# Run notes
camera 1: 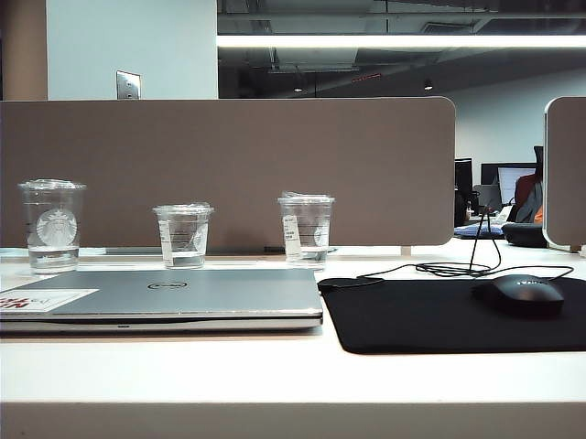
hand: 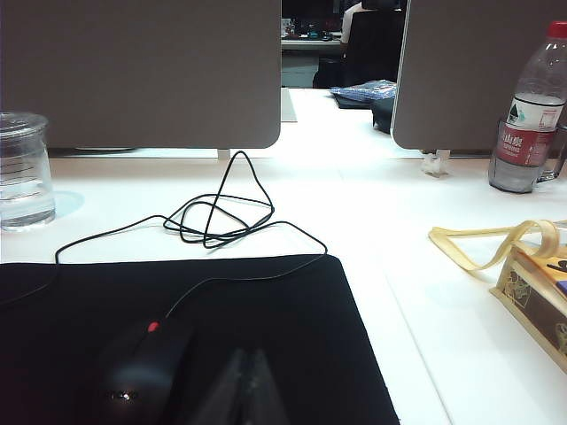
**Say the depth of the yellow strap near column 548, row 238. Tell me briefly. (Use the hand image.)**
Approximately 33.6 centimeters.

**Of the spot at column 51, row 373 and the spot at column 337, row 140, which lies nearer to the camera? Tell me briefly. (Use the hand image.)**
The nearer one is the spot at column 51, row 373.

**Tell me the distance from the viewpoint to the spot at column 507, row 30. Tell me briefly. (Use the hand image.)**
I'd estimate 64.3 centimeters.

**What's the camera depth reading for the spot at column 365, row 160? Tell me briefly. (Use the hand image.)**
Roughly 73.7 centimeters from the viewpoint.

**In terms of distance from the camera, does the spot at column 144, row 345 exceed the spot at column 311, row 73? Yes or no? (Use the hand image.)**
no

